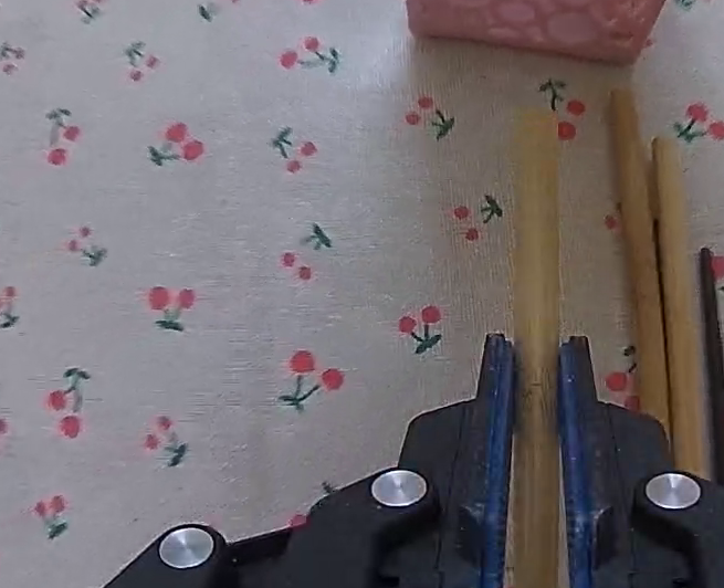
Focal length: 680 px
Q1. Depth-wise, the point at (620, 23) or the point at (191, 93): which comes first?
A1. Of the point at (620, 23) and the point at (191, 93), the camera is closer to the point at (620, 23).

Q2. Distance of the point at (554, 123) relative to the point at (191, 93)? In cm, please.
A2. Taking depth into account, the point at (191, 93) and the point at (554, 123) are 10.3 centimeters apart.

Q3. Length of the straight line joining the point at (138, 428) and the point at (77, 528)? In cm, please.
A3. The straight-line distance between the point at (138, 428) and the point at (77, 528) is 3.5 centimeters.

